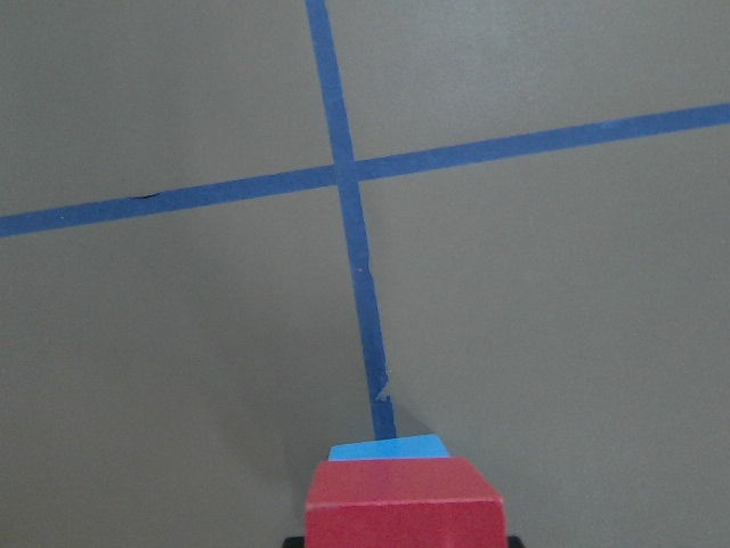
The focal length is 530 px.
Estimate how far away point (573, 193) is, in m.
0.248
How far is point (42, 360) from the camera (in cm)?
24.8
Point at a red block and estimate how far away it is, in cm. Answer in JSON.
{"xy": [394, 502], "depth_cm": 14.0}
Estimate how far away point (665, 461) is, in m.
0.239
